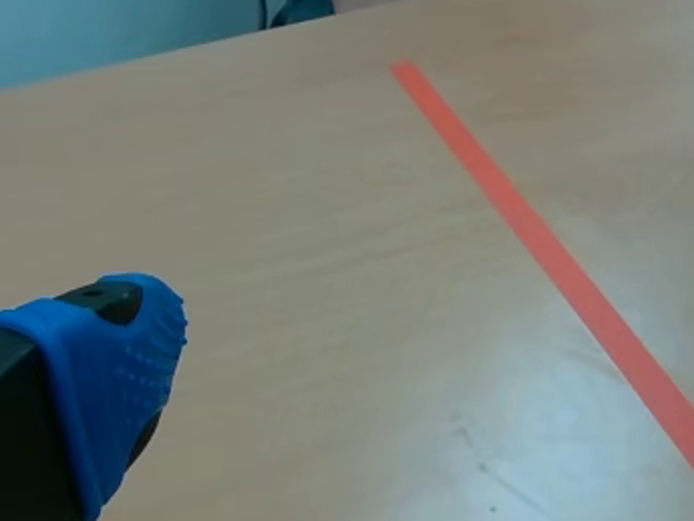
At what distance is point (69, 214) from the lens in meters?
0.499

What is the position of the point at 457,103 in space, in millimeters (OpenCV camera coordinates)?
(78, -111, 558)

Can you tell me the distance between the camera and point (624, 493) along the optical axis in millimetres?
338

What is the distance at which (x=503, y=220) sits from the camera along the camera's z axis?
1.535 feet

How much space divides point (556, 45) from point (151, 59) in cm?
31.5

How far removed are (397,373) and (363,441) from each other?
4.2 centimetres

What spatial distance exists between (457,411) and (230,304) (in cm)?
13.9

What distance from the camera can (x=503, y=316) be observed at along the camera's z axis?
0.415m

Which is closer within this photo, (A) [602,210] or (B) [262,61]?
(A) [602,210]

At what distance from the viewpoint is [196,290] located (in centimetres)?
44.4

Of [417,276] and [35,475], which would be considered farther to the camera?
[417,276]

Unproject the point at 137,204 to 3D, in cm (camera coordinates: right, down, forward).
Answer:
(-13.0, -3.5, 50.1)

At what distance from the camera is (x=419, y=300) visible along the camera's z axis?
0.427 metres

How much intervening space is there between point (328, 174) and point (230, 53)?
17.8 centimetres

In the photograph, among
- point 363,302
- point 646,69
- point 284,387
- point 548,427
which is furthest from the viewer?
point 646,69

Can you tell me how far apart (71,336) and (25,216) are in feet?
1.440

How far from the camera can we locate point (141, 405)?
11.1cm

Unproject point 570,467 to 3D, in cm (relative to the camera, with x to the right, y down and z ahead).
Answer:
(10.0, 9.3, 34.9)

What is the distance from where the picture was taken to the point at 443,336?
1.340ft

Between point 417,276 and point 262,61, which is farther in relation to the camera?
point 262,61

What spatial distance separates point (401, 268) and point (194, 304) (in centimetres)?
11.6

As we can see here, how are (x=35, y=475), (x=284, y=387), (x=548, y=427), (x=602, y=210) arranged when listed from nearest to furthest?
1. (x=35, y=475)
2. (x=548, y=427)
3. (x=284, y=387)
4. (x=602, y=210)

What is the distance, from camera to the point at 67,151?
54.6 centimetres
